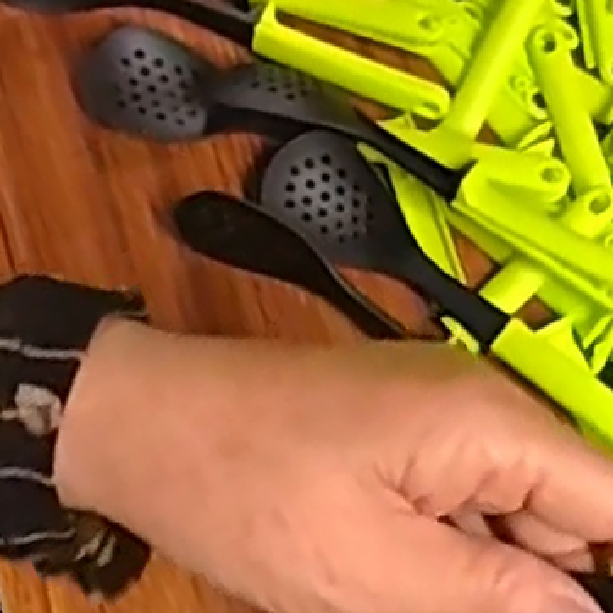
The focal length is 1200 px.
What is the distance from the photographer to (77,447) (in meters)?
0.269

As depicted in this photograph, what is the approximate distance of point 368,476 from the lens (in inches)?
10.18

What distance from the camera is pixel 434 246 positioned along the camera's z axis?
0.436 metres

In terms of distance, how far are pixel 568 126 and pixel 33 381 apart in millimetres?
246

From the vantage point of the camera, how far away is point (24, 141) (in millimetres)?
465

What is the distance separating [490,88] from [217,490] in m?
0.242

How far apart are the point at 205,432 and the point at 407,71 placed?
0.736ft

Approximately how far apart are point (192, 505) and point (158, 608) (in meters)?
0.167

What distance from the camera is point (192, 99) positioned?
0.450 meters

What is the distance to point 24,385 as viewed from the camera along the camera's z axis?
0.890ft

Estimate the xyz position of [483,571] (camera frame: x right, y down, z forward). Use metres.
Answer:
(0.040, 0.059, 0.272)

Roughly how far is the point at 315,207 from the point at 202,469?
0.194 meters

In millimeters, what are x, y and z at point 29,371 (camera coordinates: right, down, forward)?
(-61, 14, 272)

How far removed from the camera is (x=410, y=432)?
0.260 meters

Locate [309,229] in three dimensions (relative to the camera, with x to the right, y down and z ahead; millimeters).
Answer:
(1, -28, 438)

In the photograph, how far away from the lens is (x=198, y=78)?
453 millimetres

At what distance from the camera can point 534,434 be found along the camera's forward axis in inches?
10.52
